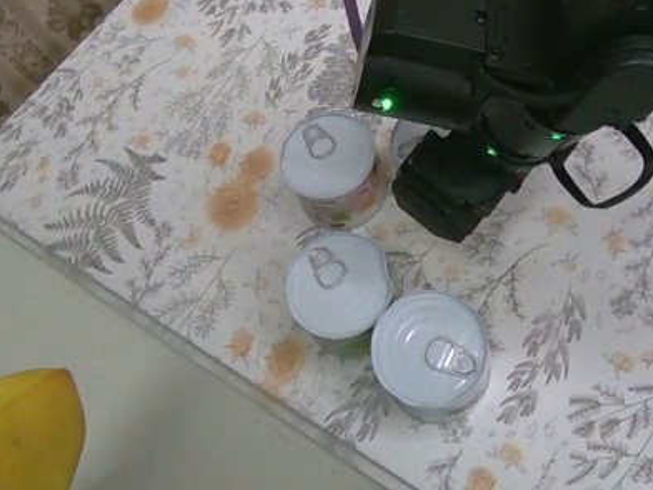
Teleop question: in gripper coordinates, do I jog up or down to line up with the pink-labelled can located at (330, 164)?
down

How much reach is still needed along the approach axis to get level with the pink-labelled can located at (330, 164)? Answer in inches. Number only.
14.5

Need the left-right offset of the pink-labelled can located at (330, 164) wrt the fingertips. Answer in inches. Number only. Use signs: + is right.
-1.9

